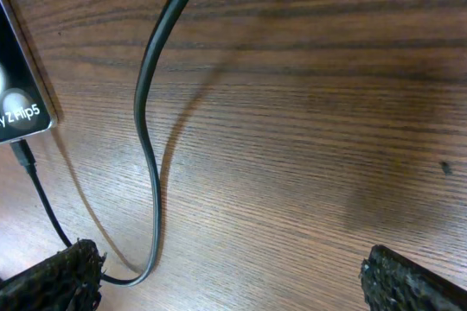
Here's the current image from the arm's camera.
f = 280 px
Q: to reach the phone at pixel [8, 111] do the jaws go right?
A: nope
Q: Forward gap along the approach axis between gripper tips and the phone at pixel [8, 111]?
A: 4.4 in
